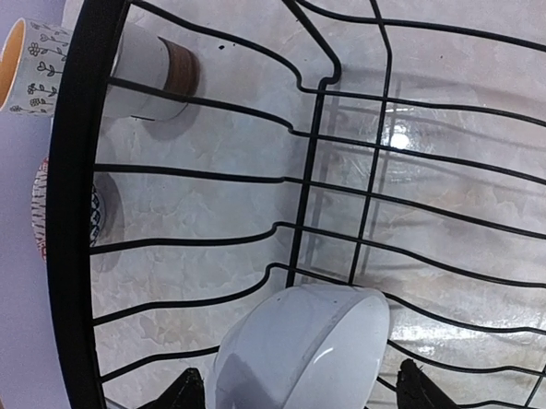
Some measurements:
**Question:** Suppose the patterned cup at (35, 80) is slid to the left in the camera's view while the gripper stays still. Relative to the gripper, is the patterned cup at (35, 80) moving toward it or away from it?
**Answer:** away from it

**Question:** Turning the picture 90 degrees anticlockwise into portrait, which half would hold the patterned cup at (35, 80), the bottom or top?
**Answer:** bottom

